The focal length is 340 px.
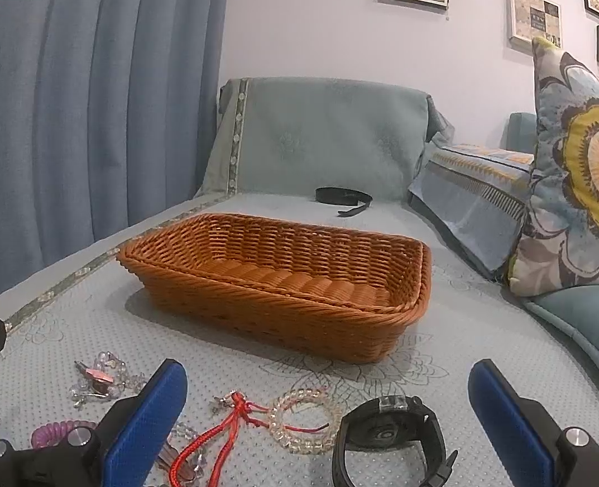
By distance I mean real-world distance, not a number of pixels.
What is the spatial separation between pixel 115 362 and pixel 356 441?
7.88 inches

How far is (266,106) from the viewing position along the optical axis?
120.9 centimetres

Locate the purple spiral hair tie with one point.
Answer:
(56, 433)

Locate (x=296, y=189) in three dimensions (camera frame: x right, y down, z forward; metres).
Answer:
(-0.013, -0.192, 1.202)

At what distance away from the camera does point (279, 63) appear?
129.6 cm

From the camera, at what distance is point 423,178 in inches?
42.92

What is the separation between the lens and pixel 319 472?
16.1cm

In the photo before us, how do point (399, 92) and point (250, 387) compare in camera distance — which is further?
point (399, 92)

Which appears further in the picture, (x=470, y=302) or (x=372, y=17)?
(x=372, y=17)

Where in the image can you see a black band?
[344, 198]

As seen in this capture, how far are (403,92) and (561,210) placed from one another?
0.98m

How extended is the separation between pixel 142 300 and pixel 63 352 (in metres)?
0.12

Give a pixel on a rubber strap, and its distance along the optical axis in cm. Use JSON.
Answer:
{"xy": [391, 452], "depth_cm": 17.4}

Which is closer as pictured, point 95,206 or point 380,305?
point 380,305

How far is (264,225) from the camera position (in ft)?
1.44

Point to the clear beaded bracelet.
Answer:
(303, 421)

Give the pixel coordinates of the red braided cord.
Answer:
(207,458)

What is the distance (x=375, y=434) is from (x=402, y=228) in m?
0.64

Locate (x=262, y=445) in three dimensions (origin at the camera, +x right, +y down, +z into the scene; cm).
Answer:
(-2.5, 12.0, 18.0)

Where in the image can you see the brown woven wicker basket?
(277,279)

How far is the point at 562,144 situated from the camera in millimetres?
335

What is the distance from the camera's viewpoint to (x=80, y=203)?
2.144 feet

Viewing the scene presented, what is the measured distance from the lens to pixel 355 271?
39.3cm
